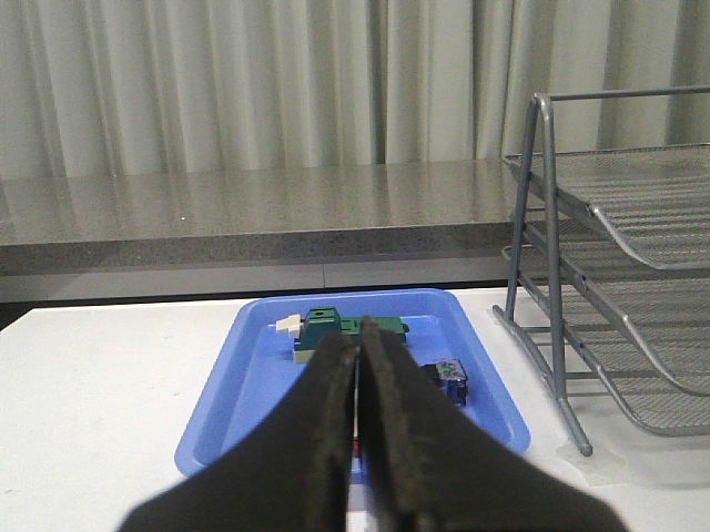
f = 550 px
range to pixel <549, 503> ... 5.4 centimeters
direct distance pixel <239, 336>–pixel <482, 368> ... 25.7 centimeters
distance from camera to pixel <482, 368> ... 49.0 centimeters
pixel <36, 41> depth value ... 112.0 centimeters
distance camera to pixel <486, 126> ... 113.5 centimeters
